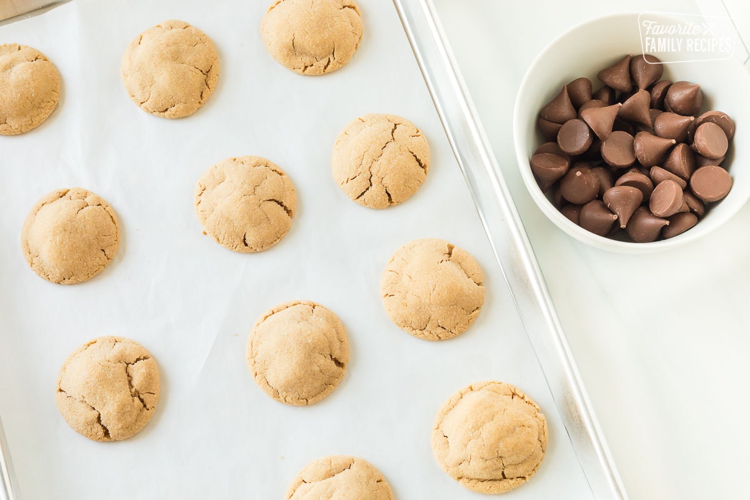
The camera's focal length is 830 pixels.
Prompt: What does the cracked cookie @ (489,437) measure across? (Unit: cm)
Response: 6.4

